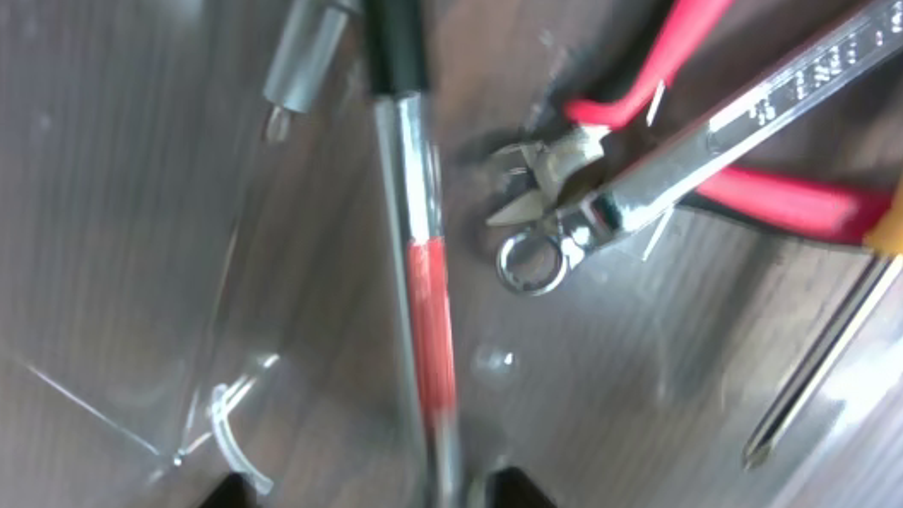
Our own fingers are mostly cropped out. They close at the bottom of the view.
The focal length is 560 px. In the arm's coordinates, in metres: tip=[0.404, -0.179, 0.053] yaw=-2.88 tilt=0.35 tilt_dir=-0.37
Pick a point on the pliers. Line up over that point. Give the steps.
Pliers: at (813, 211)
Spot straight below the gripper: (459, 365)
Error right in the image ≈ 0.073 m
Error up in the image ≈ 0.047 m
Image right, in the arm's axes = (cos(yaw), sin(yaw)) = (cos(-2.88), sin(-2.88)) = (-0.966, -0.259)
Image up, in the arm's axes = (-sin(yaw), cos(yaw)) = (0.259, -0.966)
Move = error right · image right + error up · image up = 0.073 · (-0.966, -0.259) + 0.047 · (0.259, -0.966) = (-0.058, -0.064) m
New position = tip + move = (0.404, -0.179) + (-0.058, -0.064) = (0.346, -0.243) m
Length of the move = √((-0.058)² + (-0.064)²) = 0.086 m
Lined up before moving (within 0.02 m)? 0.086 ≥ 0.02, so no
